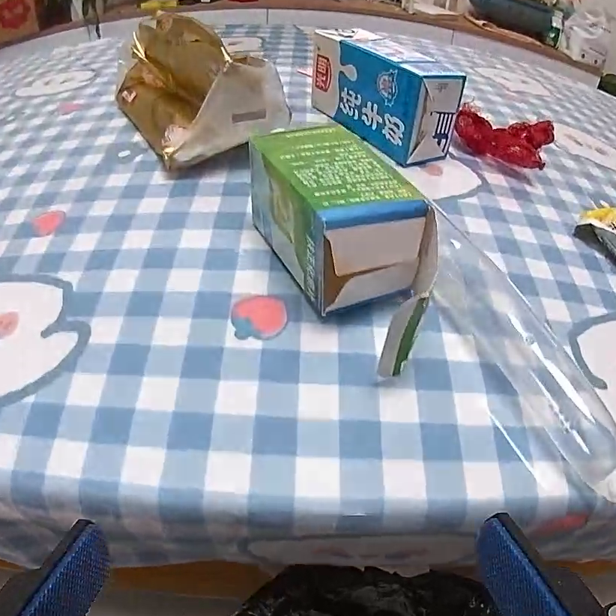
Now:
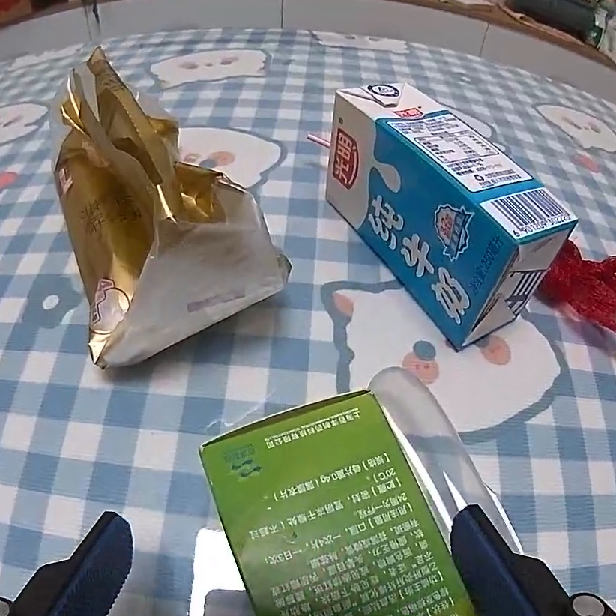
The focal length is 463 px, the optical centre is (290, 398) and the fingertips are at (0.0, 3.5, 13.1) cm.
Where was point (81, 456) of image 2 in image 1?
[151, 211]
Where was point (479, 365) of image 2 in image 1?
[420, 174]
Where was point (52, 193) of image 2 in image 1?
[114, 109]
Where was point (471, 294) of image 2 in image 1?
[404, 120]
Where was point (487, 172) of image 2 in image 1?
[406, 57]
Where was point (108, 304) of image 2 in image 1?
[175, 133]
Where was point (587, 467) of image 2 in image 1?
[510, 227]
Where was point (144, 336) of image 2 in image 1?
[202, 141]
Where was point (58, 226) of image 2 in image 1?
[123, 122]
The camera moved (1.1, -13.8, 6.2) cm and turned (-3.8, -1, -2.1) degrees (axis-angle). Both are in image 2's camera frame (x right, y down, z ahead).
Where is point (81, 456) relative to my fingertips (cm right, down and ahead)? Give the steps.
In image 1: (151, 211)
Lens distortion: too large to triangulate
Depth ≈ 15.7 cm
Right of the camera ≈ -7.7 cm
Down from the camera ≈ 2.1 cm
From the fingertips = (right, down, depth) - fingertips = (-7.7, 2.1, 15.7) - (0.0, 3.5, 13.1) = (-7.7, -1.4, 2.6) cm
Is that point where the fingertips would close? no
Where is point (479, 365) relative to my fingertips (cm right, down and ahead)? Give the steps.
In image 1: (420, 174)
Lens distortion: too large to triangulate
Depth ≈ 18.2 cm
Right of the camera ≈ 7.9 cm
Down from the camera ≈ -1.4 cm
From the fingertips = (right, down, depth) - fingertips = (7.9, -1.4, 18.2) - (0.0, 3.5, 13.1) = (7.9, -4.9, 5.1) cm
Is that point where the fingertips would close? no
